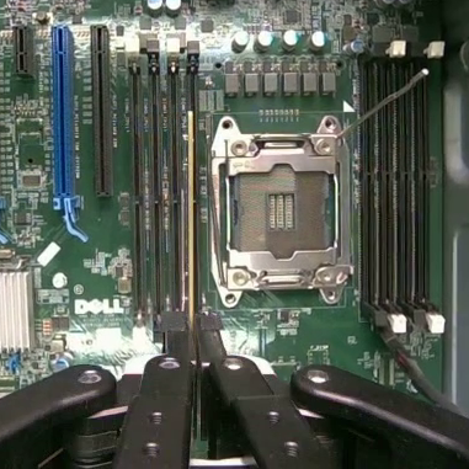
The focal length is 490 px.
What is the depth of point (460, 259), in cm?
25.5
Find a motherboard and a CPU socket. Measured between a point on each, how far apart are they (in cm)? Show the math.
Motherboard: pixel (169, 154), depth ≈ 26.2 cm
CPU socket: pixel (278, 191), depth ≈ 26.2 cm
Gap in the image plane ≈ 6.2 cm
Depth gap = 26.2 - 26.2 = 0.0 cm
Straight-line distance = √(gap in the image plane² + depth gap²) = √(6.2² + 0.0²) = 6.2 cm
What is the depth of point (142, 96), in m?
0.26
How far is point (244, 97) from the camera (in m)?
0.26
